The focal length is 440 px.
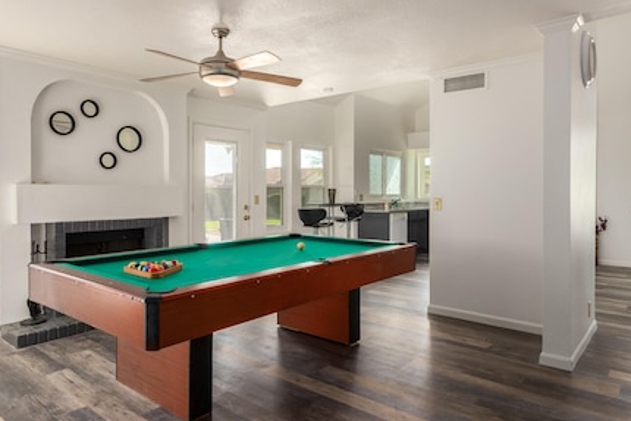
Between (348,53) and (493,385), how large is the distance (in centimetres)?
276

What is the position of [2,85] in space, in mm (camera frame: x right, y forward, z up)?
(-2681, 3602, 1070)

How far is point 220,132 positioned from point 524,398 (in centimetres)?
434

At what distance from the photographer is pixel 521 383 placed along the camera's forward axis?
2.97 m

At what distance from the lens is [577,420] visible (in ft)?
8.27

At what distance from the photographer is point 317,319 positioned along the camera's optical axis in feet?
12.4

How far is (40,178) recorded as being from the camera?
399 cm

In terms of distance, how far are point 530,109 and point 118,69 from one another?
389cm

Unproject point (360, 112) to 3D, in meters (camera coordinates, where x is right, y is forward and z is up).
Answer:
(0.85, 8.47, 1.90)

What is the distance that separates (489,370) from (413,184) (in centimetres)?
722

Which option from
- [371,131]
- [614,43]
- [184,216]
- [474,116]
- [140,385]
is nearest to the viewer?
[140,385]

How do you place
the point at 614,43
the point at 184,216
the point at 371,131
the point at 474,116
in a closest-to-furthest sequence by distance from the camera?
the point at 474,116 < the point at 184,216 < the point at 614,43 < the point at 371,131

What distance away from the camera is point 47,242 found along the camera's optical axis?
3.97 metres

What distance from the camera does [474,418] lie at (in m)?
2.51

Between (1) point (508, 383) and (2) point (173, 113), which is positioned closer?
(1) point (508, 383)

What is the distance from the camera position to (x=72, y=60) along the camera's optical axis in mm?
3966

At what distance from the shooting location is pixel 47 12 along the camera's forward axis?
284 cm

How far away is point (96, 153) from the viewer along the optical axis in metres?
4.36

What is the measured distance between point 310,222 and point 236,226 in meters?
1.01

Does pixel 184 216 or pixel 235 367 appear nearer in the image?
pixel 235 367

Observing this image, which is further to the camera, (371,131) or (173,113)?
(371,131)

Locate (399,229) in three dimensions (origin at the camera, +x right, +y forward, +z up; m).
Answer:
(1.48, 7.94, -0.32)

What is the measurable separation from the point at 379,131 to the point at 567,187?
607cm
